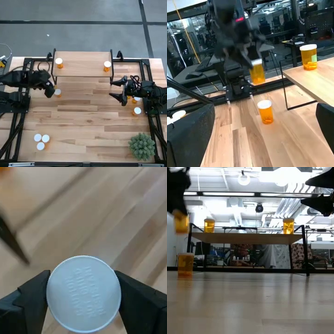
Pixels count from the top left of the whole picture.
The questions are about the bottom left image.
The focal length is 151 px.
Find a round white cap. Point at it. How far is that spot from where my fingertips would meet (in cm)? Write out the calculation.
Where the fingertips would meet: pixel (84, 277), depth ~ 11.0 cm
Round white cap: pixel (83, 293), depth ~ 9.0 cm
Forward = object depth - fingertip depth = 9.0 - 11.0 = -2.0 cm
Right of the fingertips ~ -0.2 cm
Down from the fingertips ~ 0.6 cm
Straight-line distance = sqrt(forward**2 + right**2 + down**2) = sqrt((-2.0)**2 + (-0.2)**2 + 0.6**2) = 2.1 cm
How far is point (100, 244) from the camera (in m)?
0.32
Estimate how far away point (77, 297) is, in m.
0.09
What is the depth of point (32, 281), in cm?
8.4
